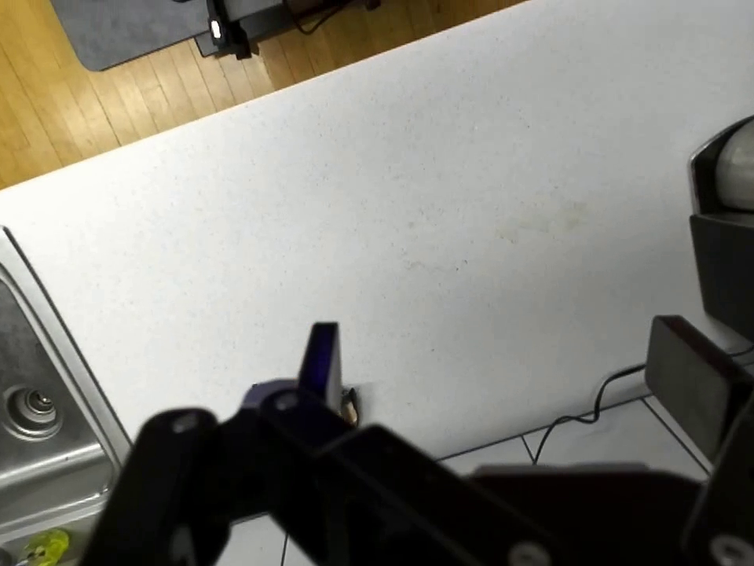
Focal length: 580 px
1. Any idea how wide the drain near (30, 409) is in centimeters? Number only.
8.8
